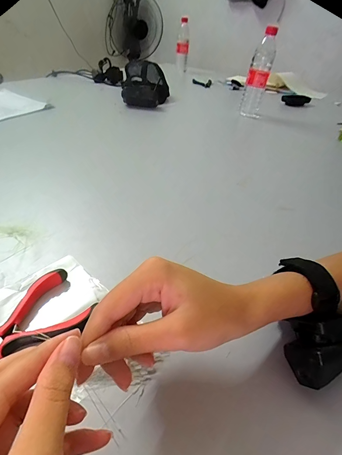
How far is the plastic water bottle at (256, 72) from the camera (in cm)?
82.4
